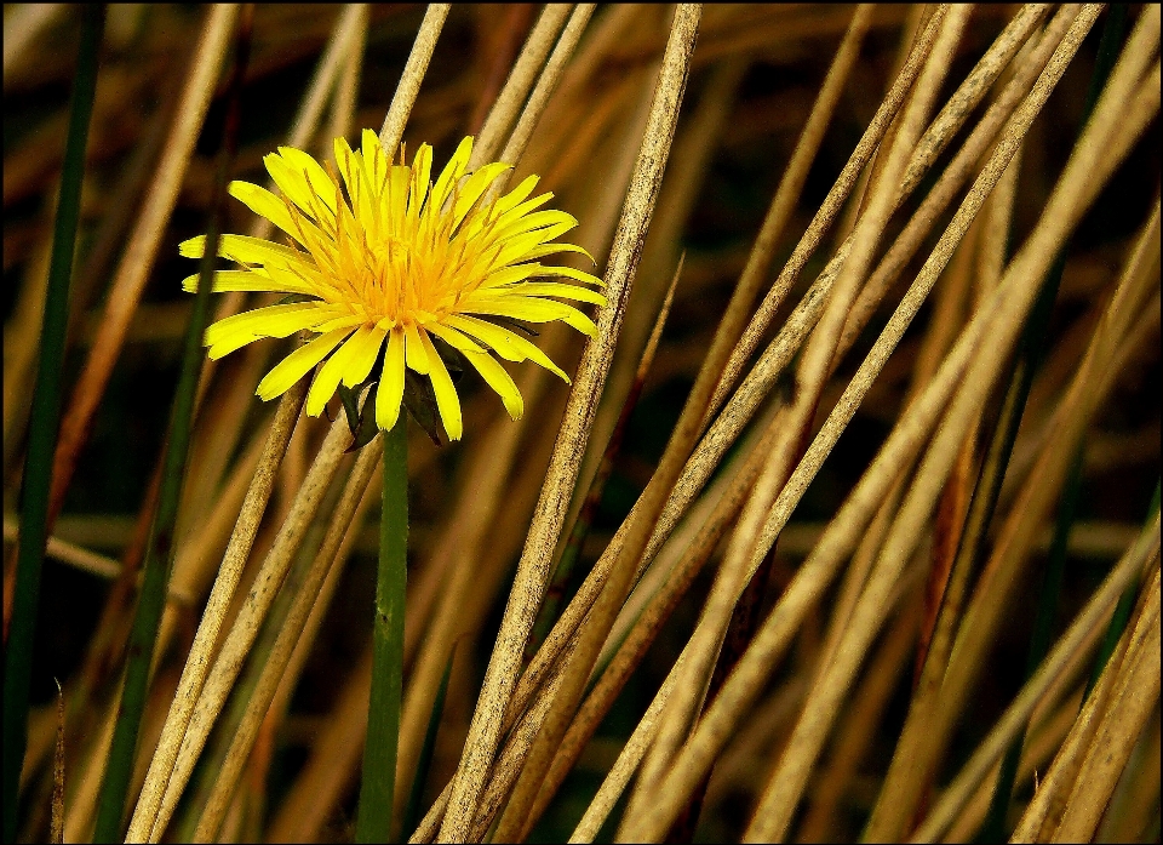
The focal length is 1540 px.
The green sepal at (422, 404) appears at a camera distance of 5 inches.
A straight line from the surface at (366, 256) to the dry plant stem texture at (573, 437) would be 1 inch long.
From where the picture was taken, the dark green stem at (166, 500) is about 5 inches away.
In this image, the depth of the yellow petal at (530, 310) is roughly 6 inches.
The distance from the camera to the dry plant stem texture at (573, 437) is 6 inches.
